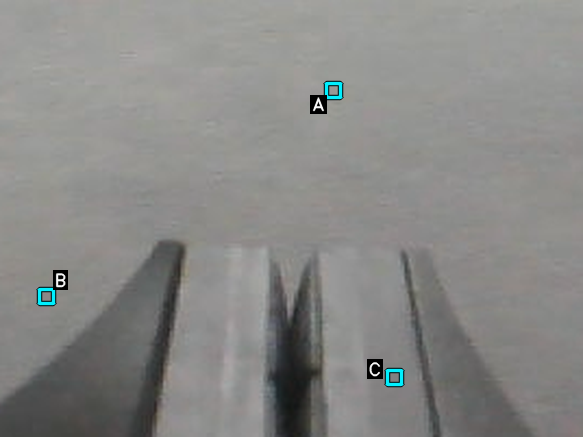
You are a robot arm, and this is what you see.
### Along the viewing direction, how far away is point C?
9.8 centimetres, roughly.

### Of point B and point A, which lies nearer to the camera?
It's point B.

